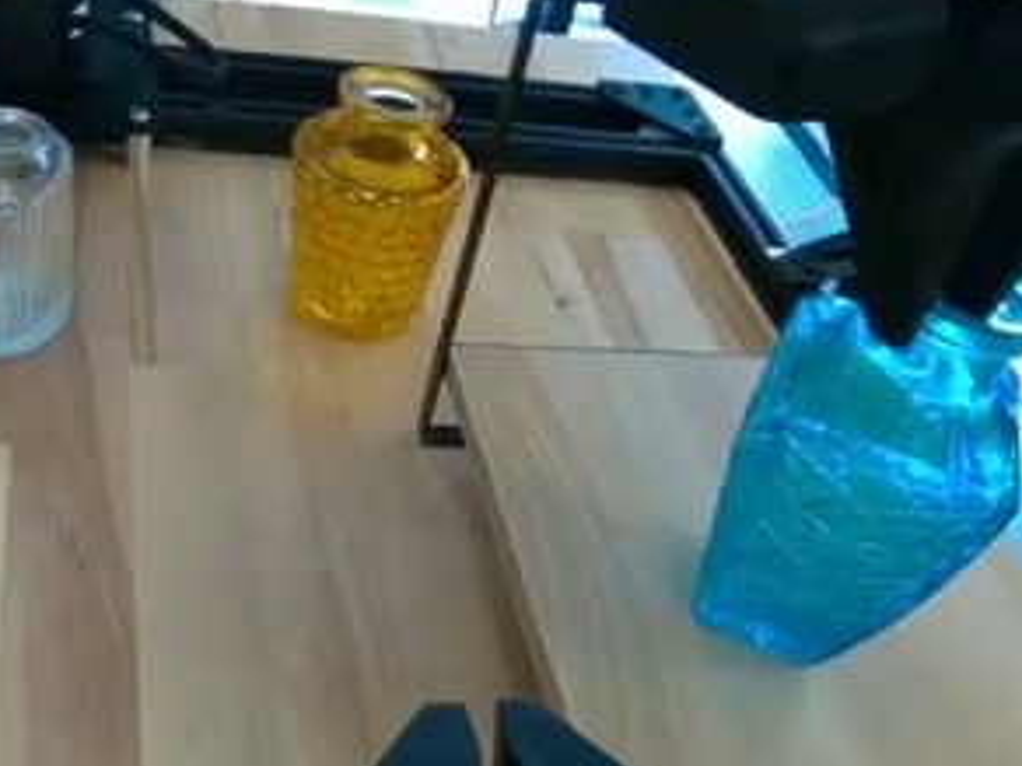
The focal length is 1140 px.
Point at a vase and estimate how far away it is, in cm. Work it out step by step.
Pixel: (852, 484)
Opposite edges: (739, 419), (1021, 500)
Size in the image = sqrt((1021 - 739)^2 + (500 - 419)^2) = 293 px
Real size ≈ 7.3 cm
Depth = focal length * real size / size in the image = 1140 * 7.3 / 293 = 28.4 cm
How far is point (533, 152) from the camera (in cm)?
62.3
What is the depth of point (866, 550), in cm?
30.5
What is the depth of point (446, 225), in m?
0.476
